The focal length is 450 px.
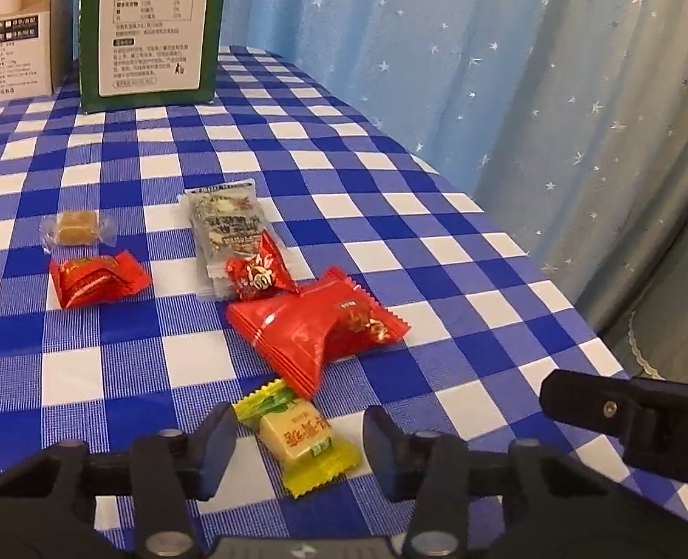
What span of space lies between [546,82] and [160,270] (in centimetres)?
81.0

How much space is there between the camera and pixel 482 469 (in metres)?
0.088

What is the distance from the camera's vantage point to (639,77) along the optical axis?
70.0 centimetres

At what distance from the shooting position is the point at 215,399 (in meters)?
0.171

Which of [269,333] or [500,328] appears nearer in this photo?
[269,333]

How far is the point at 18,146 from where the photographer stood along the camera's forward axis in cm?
27.7

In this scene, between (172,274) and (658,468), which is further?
(172,274)

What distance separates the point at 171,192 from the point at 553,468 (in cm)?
26.0

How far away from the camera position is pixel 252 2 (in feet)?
1.973

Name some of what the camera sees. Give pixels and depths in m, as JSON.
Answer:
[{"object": "yellow candy", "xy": [300, 440], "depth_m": 0.155}, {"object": "big red packet", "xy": [315, 333], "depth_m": 0.173}]

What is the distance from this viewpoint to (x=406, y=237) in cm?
29.2

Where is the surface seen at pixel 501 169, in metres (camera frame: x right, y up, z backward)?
(0.334, 0.233, -0.900)

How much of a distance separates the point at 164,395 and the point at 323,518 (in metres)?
0.079

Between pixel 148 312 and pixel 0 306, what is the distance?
0.078 m

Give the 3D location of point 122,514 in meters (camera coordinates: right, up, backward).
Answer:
(-0.073, -0.079, -0.124)

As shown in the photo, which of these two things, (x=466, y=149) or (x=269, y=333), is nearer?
(x=269, y=333)

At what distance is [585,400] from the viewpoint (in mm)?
141

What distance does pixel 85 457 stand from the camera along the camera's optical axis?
3.05 inches
